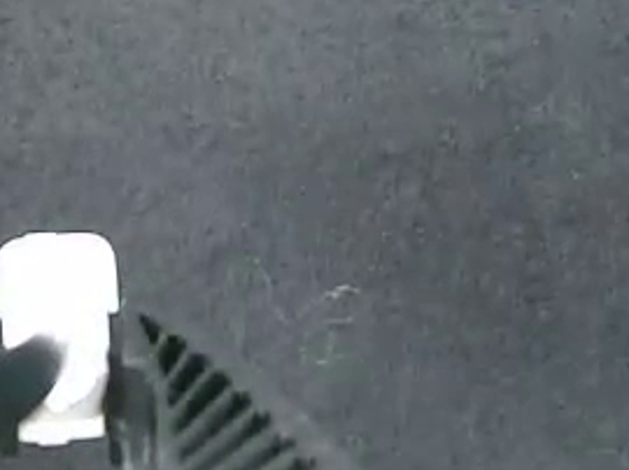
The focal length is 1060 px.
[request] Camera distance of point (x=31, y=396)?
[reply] Approx. 10.7 cm
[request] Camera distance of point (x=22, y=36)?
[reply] Approx. 19.0 cm
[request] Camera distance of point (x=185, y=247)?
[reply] Approx. 18.7 cm
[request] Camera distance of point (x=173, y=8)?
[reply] Approx. 19.2 cm
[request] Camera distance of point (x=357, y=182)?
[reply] Approx. 18.9 cm
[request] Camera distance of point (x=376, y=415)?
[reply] Approx. 18.4 cm
